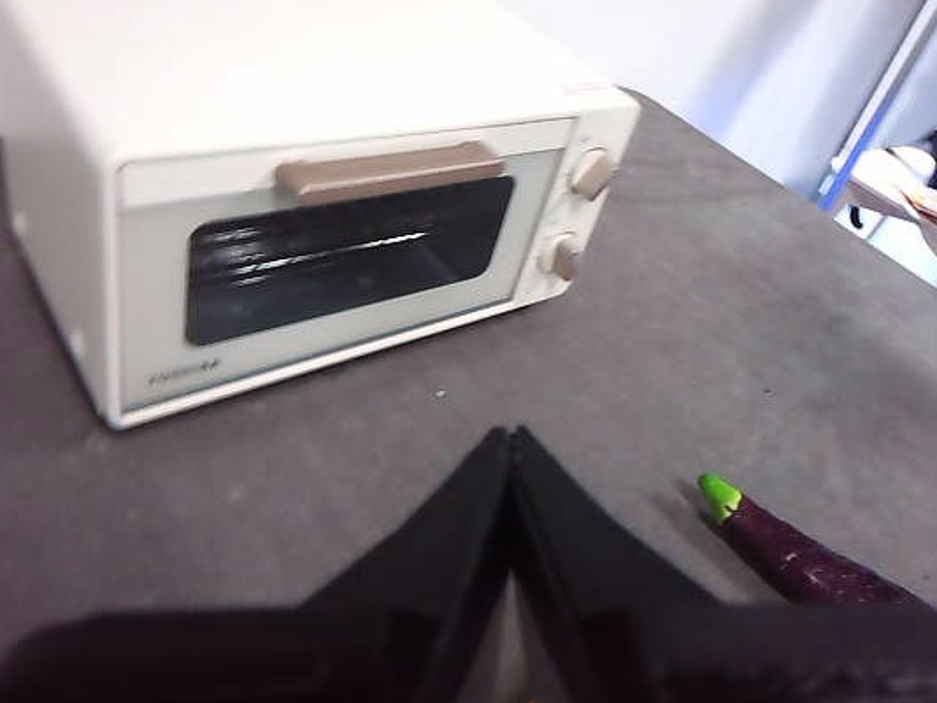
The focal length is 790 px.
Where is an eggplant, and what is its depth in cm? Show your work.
Position in the image: (797, 553)
Opposite edges: (776, 589), (808, 537)
Size in the image = √((808 − 776)² + (589 − 537)²) = 61 px
Real size ≈ 4.0 cm
Depth = focal length × real size / size in the image = 790 × 4.0 / 61 = 51.8 cm
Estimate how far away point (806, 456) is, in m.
0.63
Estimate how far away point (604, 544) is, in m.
0.09
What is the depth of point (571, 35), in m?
1.05
